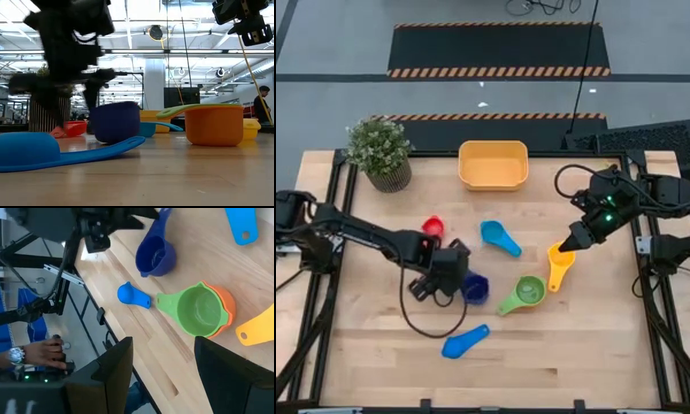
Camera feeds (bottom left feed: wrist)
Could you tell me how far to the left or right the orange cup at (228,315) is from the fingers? 100 millimetres to the right
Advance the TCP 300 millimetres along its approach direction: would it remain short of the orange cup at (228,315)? No
